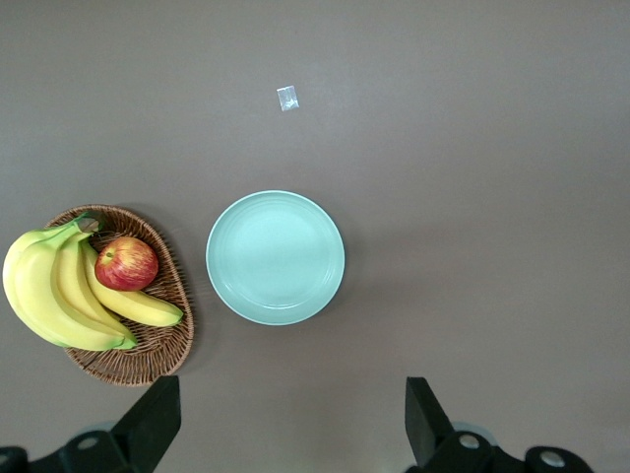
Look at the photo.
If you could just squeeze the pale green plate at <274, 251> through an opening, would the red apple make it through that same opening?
Yes
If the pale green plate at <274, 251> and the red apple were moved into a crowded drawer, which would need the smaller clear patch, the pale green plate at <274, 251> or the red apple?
The red apple
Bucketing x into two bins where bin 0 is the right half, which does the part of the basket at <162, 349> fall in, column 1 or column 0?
Column 1
